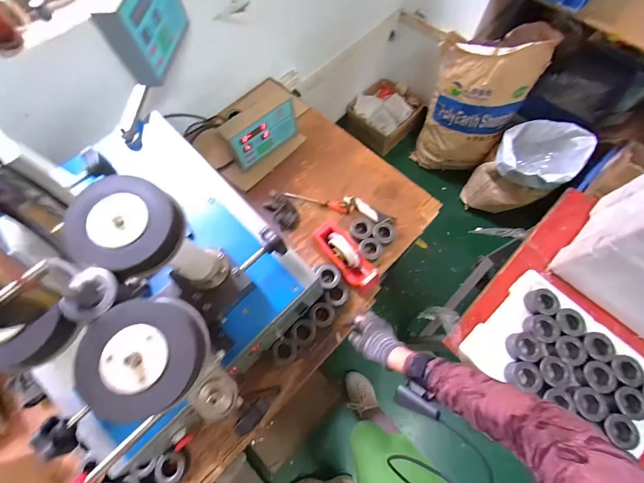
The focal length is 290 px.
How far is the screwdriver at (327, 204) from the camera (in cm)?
85.6
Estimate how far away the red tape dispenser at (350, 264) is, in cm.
74.6
